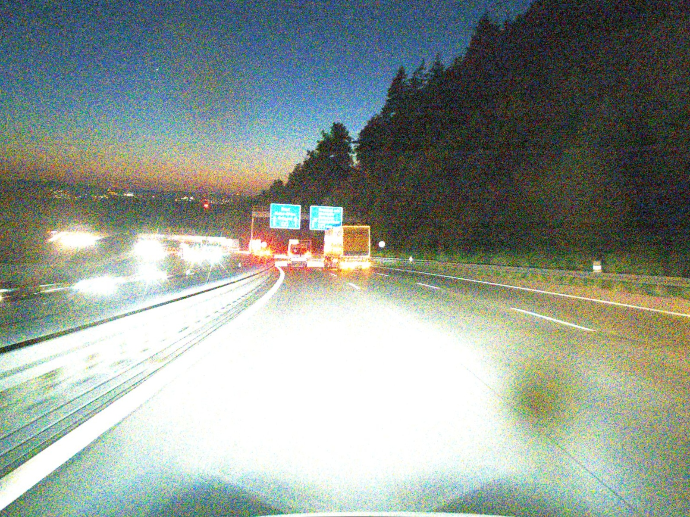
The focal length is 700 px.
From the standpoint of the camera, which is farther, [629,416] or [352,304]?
[352,304]

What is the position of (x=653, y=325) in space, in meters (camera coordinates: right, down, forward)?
(6.82, 1.42, 15.29)

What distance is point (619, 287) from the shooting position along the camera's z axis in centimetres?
3133

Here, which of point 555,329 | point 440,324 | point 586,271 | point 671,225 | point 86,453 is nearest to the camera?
point 86,453

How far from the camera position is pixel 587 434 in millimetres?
6017

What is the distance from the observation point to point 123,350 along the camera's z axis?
10.9 metres

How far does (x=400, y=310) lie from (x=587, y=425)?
13193 millimetres

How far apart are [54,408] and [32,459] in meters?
1.81

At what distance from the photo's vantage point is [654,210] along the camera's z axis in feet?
105

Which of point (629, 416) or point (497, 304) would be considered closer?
point (629, 416)

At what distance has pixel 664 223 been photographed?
32.3m

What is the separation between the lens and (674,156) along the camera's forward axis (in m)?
33.5

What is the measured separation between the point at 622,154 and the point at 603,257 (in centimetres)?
600

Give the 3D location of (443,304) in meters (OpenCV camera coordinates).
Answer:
(3.14, 1.39, 22.08)

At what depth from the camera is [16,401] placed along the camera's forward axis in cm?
675

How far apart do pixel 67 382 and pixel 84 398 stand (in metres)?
0.47

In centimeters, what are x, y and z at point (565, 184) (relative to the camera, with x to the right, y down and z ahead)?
(1401, -449, 4400)

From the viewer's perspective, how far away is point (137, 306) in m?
9.78

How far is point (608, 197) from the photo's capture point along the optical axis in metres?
37.6

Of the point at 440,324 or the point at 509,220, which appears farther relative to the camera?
the point at 509,220

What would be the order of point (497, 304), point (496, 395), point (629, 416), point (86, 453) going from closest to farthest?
1. point (86, 453)
2. point (629, 416)
3. point (496, 395)
4. point (497, 304)

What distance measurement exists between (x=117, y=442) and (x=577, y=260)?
3785cm

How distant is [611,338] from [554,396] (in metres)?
5.95
